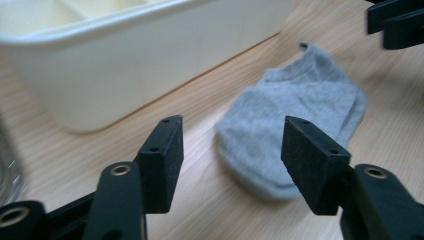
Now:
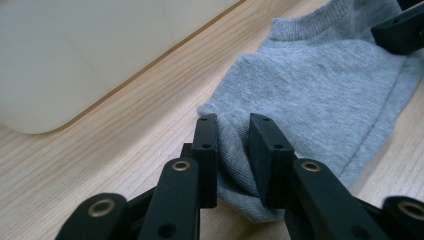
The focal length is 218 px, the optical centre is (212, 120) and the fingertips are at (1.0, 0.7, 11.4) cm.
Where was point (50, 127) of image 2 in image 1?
[92, 127]
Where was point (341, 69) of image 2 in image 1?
[314, 101]
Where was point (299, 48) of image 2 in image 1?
[285, 85]
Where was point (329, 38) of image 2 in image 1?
[304, 80]
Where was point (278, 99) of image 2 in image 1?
[273, 119]
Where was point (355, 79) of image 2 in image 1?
[324, 108]
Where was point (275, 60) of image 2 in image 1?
[269, 93]
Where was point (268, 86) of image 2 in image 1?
[266, 110]
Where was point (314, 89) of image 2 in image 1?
[297, 114]
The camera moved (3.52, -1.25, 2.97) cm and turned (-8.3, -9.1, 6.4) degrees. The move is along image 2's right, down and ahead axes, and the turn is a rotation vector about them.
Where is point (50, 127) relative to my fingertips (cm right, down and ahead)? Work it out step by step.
In image 1: (92, 127)
Lens distortion: small
Without the rotation = (92, 127) rotated by (8.3, 9.1, -6.4) degrees = (133, 107)
Parallax in x = 133 - 50 = 83 px
Pixels from centre = 133 - 212 = -79 px
Depth = (focal length * move right - pixels from centre * move ahead) / parallax = (218 * 3.52 - (-79) * 2.97) / 83 = (767.36 - (-234.63)) / 83 = 1001.99 / 83 = 12.1 cm
Right of the camera = (x - centre x) * depth / focal length = (50 - 212) * 12.1 / 218 = -9.0 cm
Down from the camera = (y - centre y) * depth / focal length = (127 - 120) * 12.1 / 218 = 0.4 cm
From the fingertips = (right, down, depth) - fingertips = (-9.0, 0.4, 12.1) - (1.0, 0.7, 11.4) = (-10.0, -0.3, 0.7) cm
Between the fingers? no
